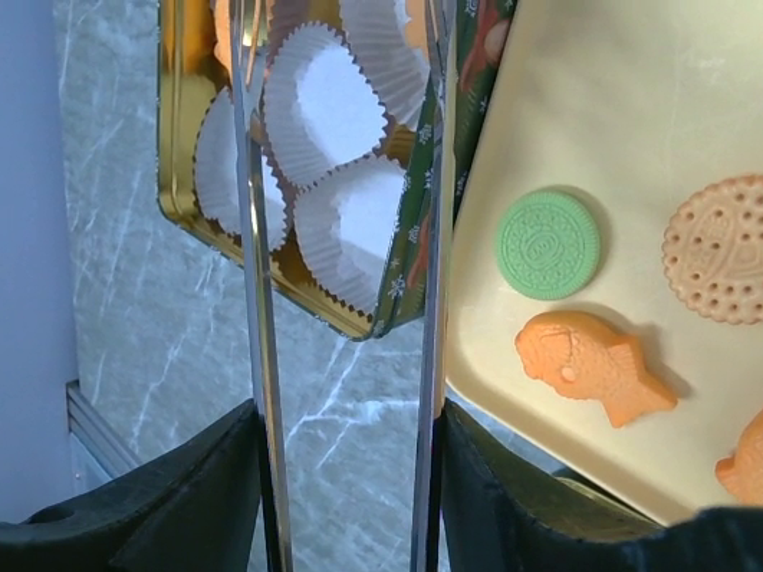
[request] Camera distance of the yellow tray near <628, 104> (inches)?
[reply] 7.7 inches.
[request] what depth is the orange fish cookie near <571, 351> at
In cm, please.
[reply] 22.2 centimetres.
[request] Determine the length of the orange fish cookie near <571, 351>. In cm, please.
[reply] 6.3 centimetres.
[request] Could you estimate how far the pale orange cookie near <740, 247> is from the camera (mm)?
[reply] 179 millimetres.
